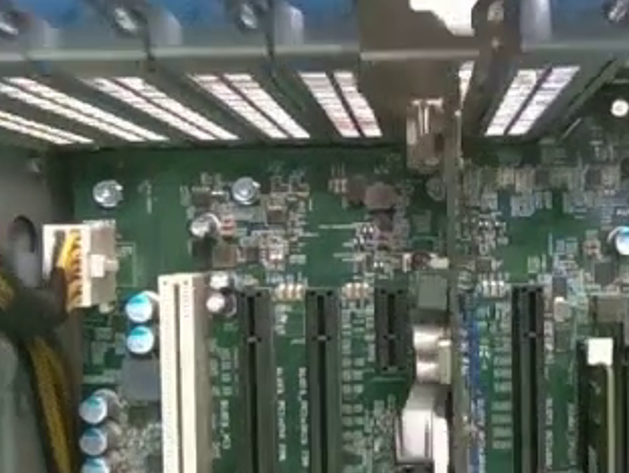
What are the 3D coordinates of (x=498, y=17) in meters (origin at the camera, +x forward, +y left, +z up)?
(0.132, -0.031, 0.037)

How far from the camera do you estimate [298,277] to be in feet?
0.801

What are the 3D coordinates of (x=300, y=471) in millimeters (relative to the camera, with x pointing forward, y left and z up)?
(241, 4, -71)

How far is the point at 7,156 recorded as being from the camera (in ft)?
0.756

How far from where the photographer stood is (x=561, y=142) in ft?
0.768

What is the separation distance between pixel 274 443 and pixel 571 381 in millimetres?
92

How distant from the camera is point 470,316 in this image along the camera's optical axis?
0.236 meters

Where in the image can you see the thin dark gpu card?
(454, 439)

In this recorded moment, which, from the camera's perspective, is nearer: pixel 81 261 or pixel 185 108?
pixel 185 108

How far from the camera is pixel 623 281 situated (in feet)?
0.754

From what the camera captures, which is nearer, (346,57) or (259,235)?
(346,57)

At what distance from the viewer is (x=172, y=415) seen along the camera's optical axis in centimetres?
23.6

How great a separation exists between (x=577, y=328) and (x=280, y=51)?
140 millimetres

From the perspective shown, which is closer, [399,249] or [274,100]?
[274,100]

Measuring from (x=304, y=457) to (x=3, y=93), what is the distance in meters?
0.132

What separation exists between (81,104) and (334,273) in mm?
91

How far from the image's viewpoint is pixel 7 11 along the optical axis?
139mm

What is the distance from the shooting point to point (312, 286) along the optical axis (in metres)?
0.243
